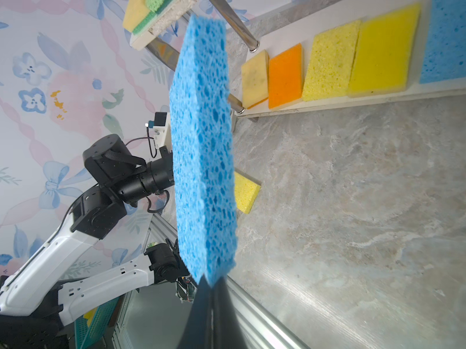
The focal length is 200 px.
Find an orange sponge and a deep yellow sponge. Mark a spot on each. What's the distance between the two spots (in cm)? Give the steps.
Orange sponge: pixel (286, 64), depth ≈ 41.1 cm
Deep yellow sponge: pixel (247, 189), depth ≈ 50.6 cm
Offset in the image plane ≈ 26.1 cm
Depth offset = 50.6 - 41.1 = 9.5 cm
Distance = √(offset in the image plane² + depth offset²) = √(26.1² + 9.5²) = 27.8 cm
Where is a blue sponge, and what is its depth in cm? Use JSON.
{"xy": [201, 110], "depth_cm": 7.3}
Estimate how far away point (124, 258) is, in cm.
81.0
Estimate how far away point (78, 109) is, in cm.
59.5
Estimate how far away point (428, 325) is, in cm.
26.7
